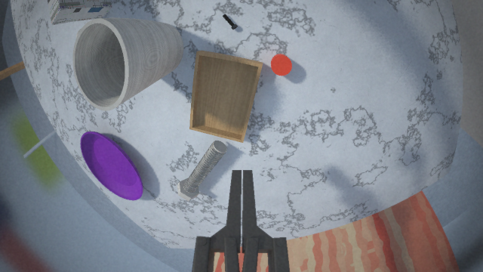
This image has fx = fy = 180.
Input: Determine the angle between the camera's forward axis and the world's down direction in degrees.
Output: 32°.
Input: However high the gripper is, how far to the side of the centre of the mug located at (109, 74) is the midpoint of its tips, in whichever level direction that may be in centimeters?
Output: 13.7 cm.
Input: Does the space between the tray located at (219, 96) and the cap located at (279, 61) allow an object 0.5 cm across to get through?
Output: Yes.
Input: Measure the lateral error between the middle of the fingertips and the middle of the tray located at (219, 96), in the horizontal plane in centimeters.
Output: 4.3 cm.
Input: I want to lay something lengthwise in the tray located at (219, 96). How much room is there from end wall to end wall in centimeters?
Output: 8.4 cm.
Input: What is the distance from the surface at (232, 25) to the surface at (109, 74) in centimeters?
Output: 13.0 cm.
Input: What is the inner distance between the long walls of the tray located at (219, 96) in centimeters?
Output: 5.9 cm.
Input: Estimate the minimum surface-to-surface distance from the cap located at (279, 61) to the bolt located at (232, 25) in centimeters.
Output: 4.6 cm.
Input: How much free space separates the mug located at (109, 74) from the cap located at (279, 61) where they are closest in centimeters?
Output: 9.2 cm.
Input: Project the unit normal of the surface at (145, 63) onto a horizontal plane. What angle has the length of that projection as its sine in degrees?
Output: 88°.
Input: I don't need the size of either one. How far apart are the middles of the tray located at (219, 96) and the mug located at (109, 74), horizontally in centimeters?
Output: 9.4 cm.
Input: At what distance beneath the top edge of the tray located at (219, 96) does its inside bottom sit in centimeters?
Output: 1.1 cm.
